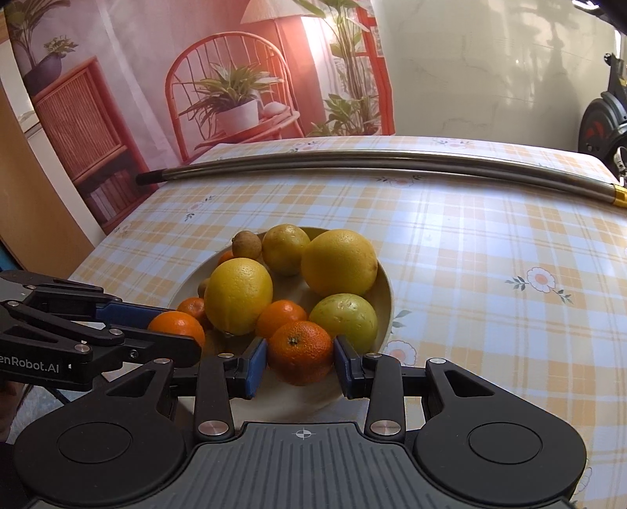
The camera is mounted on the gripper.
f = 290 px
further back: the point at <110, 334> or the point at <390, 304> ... The point at <390, 304>.
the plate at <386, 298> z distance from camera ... 8 in.
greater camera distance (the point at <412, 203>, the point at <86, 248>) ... The point at <86, 248>.
